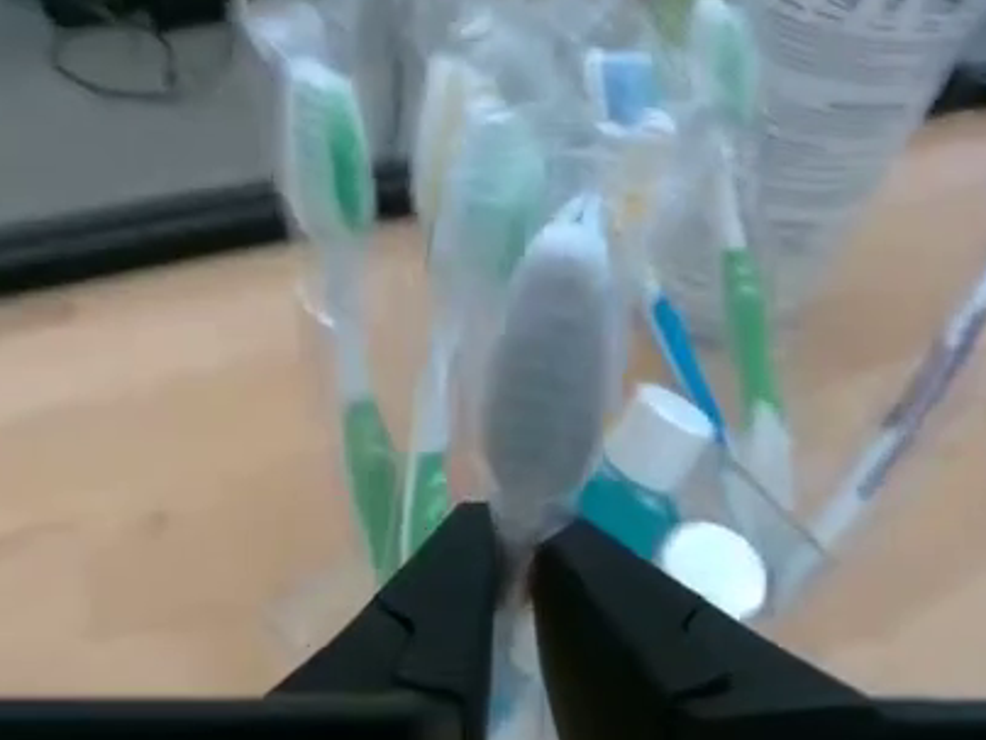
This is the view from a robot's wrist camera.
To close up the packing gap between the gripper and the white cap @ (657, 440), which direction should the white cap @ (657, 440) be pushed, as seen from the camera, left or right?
left
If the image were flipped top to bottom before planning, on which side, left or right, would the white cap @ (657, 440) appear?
right
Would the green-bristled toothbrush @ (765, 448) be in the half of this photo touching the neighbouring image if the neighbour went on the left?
no
